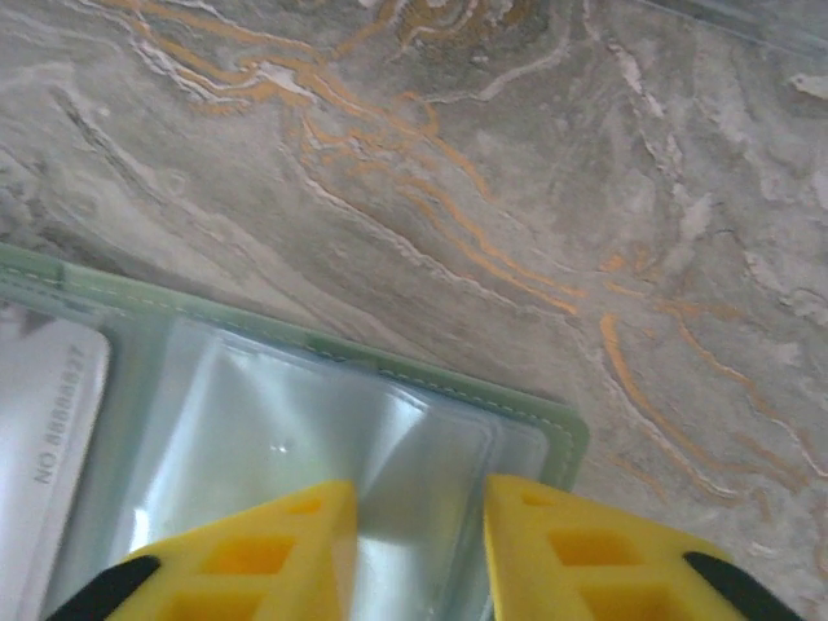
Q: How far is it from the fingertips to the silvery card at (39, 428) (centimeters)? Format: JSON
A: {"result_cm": 7.0}
